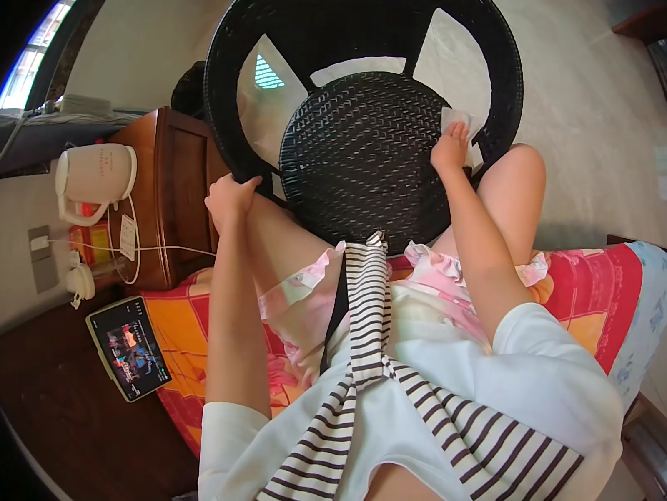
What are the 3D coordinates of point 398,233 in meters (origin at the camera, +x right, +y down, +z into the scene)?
(0.139, -0.036, 0.540)

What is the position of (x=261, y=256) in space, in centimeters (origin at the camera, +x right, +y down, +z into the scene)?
(-12.3, 1.0, 42.6)

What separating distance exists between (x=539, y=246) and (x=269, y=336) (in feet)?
3.39

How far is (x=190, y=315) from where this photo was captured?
56.0 centimetres

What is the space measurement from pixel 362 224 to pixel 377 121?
0.23 meters

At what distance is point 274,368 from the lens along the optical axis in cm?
54.8

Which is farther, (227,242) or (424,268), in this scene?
(424,268)

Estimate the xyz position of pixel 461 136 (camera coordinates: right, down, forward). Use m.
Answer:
(0.267, -0.245, 0.460)

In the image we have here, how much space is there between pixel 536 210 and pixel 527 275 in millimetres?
119

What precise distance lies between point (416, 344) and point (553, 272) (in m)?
0.41

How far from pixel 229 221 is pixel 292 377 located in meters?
0.38

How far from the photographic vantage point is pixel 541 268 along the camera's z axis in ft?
1.09

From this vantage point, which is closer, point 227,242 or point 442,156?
point 227,242

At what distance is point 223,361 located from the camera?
24.2 centimetres

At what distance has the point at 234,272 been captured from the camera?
1.035 feet

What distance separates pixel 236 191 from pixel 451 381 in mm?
412

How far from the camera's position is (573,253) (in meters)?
0.43

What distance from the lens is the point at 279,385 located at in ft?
1.86

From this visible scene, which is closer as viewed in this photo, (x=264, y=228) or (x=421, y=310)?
(x=421, y=310)

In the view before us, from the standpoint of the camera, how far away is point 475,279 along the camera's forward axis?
299mm

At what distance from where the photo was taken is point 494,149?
0.40 m
